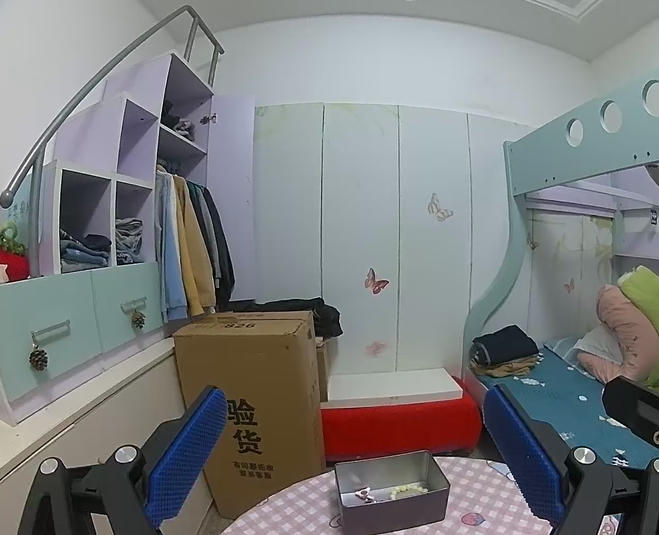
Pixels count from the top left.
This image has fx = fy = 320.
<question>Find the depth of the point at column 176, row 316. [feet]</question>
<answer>4 feet</answer>
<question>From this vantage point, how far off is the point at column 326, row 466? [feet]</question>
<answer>4 feet</answer>
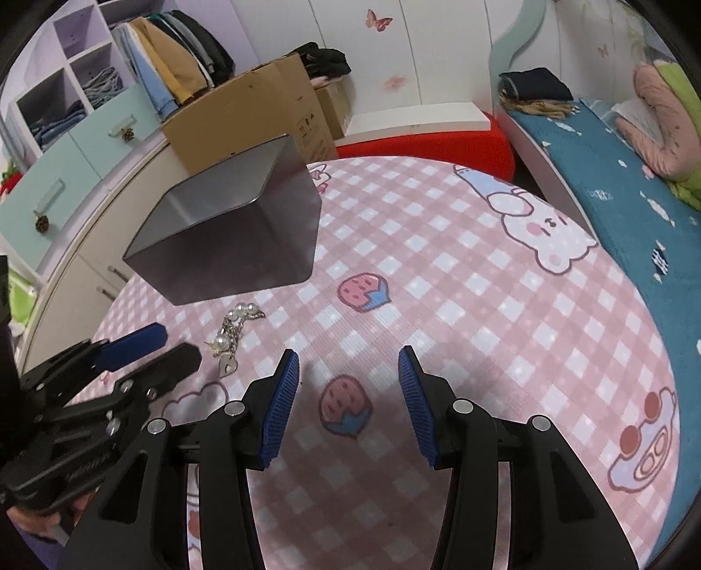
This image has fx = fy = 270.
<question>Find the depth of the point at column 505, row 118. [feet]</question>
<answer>3 feet</answer>
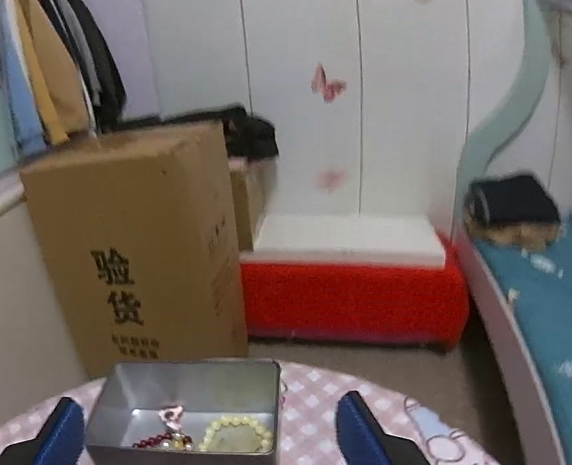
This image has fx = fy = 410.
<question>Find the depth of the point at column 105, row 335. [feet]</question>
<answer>3 feet</answer>
